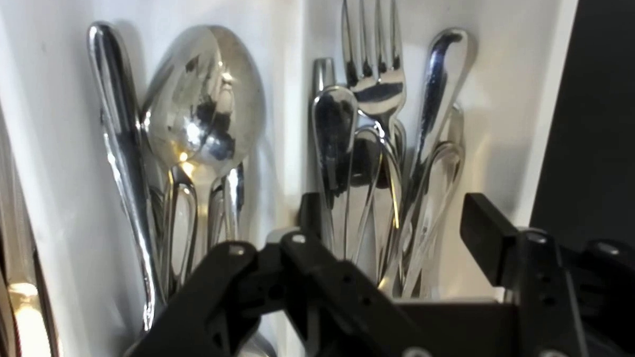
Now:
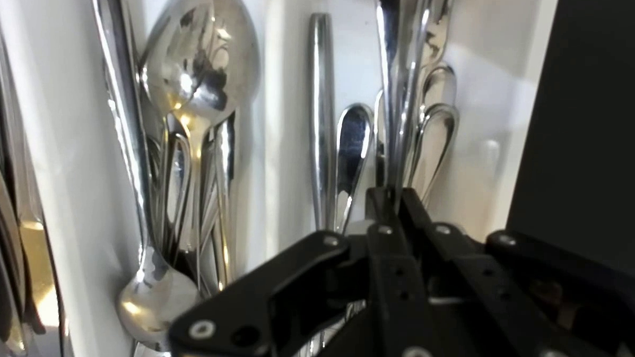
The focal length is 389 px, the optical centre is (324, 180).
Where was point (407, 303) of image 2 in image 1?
on the gripper
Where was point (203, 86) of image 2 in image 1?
[212, 135]
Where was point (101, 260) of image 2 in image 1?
[105, 321]
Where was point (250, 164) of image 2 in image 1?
[257, 210]
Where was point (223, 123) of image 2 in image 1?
[231, 170]
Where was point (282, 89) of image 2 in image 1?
[300, 142]
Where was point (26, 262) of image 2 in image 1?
[16, 328]
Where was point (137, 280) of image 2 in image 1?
hidden
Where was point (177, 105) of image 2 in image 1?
[183, 155]
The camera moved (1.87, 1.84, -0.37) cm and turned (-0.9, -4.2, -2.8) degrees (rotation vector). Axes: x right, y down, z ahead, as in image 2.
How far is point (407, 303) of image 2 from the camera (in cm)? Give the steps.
In image 1: it moves with the camera, so can't triangulate
Estimated depth ≈ 8.6 cm
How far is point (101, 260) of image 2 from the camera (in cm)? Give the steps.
In image 1: (105, 321)
Lens distortion: small
Without the rotation = (105, 321) rotated by (0.9, 4.2, 2.8) degrees = (136, 299)
Disparity in y = 299 - 260 = 39 px
Pixels from centre = 299 - 180 = 119 px
Depth = (focal length * move down - pixels from centre * move ahead) / disparity = (389 * 1.84 - 119 * (-0.37)) / 39 = (715.76 - (-44.03)) / 39 = 759.79 / 39 = 19.5 cm
